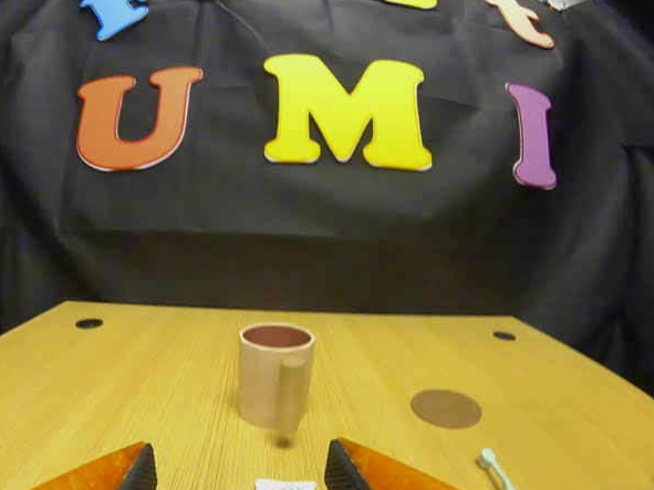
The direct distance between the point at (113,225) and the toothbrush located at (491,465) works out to 30.1 inches.
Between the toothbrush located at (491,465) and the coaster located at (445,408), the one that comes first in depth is the toothbrush.
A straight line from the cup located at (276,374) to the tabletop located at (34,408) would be 10.1 inches long.
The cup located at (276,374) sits 10.9 inches from the camera.
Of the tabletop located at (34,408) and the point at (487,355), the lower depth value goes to the tabletop located at (34,408).
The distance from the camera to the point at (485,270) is 30.0 inches.
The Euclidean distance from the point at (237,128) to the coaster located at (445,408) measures 25.7 inches.
